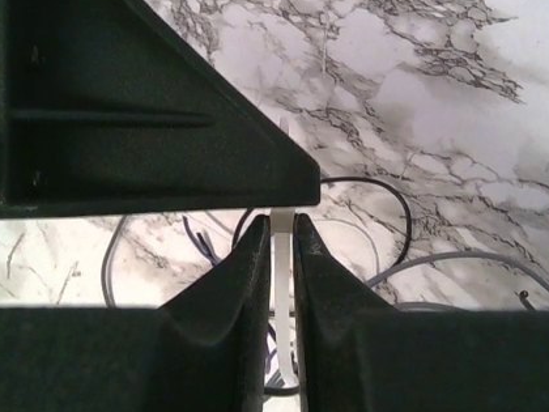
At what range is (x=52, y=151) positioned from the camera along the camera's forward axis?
0.422 ft

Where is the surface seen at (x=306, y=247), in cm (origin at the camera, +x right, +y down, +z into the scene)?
(0.7, 0.9, 11.8)

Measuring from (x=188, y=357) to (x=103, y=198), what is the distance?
0.092 meters

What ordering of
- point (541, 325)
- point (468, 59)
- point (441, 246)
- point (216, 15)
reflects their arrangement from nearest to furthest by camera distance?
1. point (541, 325)
2. point (441, 246)
3. point (468, 59)
4. point (216, 15)

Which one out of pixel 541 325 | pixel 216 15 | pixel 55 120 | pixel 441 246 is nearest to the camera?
pixel 541 325

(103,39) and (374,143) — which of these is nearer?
(103,39)

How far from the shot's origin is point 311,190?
143mm

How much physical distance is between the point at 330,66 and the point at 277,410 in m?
0.204

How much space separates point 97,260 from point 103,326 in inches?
12.45

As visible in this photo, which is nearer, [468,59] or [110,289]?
[468,59]

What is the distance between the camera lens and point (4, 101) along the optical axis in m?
0.115

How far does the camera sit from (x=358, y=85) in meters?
0.312

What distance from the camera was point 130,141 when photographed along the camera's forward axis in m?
0.133

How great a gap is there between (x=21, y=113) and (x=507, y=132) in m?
0.240

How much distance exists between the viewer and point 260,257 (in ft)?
0.365

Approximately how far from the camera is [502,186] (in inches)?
10.30

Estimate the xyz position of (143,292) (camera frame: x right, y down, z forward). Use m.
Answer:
(-0.078, 0.051, 0.313)

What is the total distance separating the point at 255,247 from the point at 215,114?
41 millimetres

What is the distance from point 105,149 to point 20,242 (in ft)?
0.877

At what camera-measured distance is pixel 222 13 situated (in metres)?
0.375

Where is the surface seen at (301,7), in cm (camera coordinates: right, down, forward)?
(1.9, -14.0, 35.1)

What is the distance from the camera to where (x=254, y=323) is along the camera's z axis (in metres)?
0.075

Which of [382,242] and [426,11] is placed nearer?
[382,242]
